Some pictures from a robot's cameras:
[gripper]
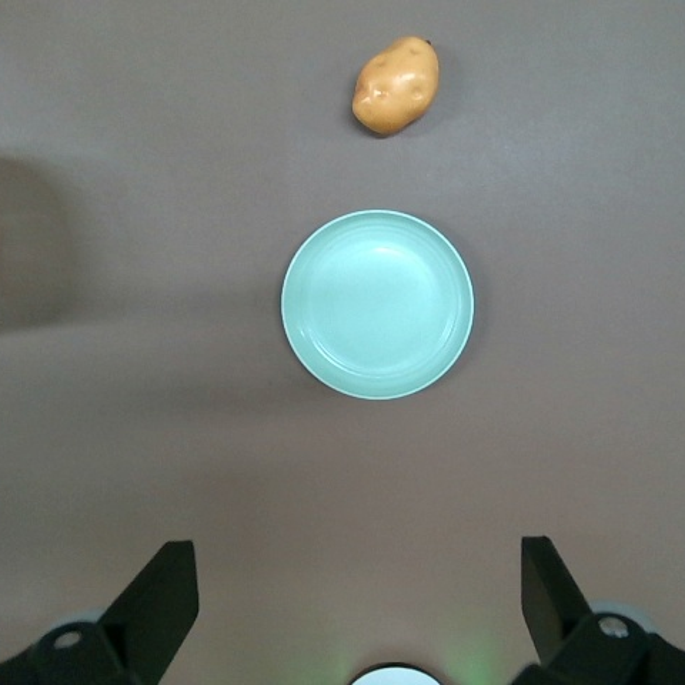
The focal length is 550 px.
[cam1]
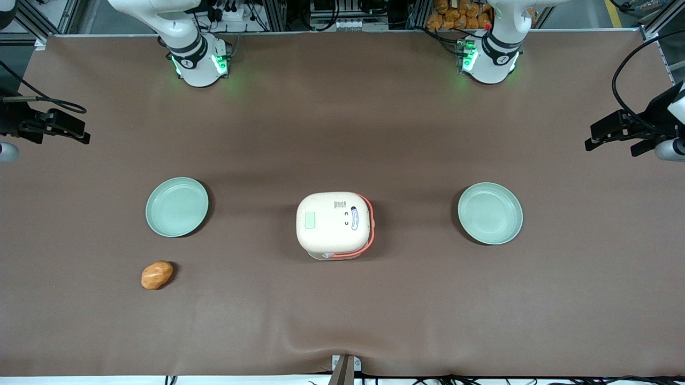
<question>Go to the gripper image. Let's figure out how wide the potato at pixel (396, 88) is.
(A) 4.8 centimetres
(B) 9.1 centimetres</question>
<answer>(B)</answer>
